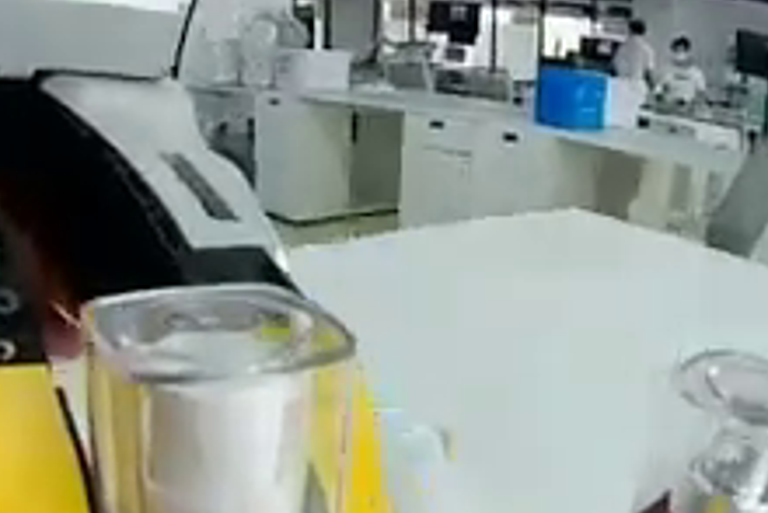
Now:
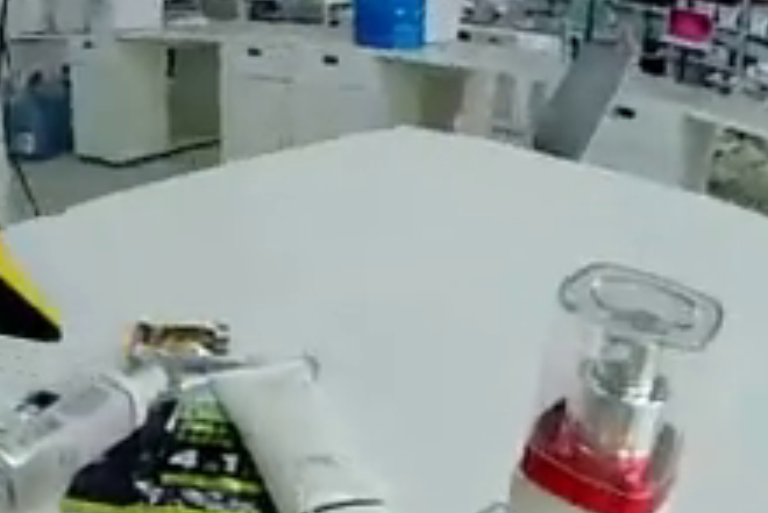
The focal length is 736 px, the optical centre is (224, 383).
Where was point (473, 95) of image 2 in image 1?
[649, 184]
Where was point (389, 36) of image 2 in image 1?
[570, 117]
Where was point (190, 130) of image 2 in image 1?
[369, 197]
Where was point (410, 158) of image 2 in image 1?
[575, 240]
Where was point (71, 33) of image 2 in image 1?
[257, 88]
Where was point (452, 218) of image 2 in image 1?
[611, 305]
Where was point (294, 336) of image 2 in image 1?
[434, 407]
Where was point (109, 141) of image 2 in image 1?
[291, 199]
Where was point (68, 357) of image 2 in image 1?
hidden
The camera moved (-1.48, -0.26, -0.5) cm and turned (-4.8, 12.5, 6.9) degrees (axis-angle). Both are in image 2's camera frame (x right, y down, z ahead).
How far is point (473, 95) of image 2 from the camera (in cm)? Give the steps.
Same point in image 1: (649, 184)
Lens distortion: too large to triangulate
Depth ≈ 285.0 cm
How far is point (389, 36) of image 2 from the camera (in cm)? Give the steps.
Same point in image 1: (570, 117)
Lens distortion: too large to triangulate
Depth ≈ 259.7 cm
